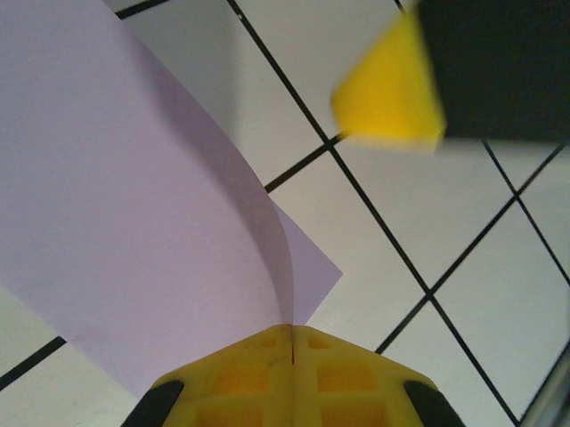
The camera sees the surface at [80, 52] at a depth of 146 mm.
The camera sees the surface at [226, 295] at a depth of 155 mm.
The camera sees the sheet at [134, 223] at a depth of 145 mm.
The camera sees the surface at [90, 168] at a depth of 142 mm.
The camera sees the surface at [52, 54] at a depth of 142 mm.
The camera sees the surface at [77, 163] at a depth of 140 mm.
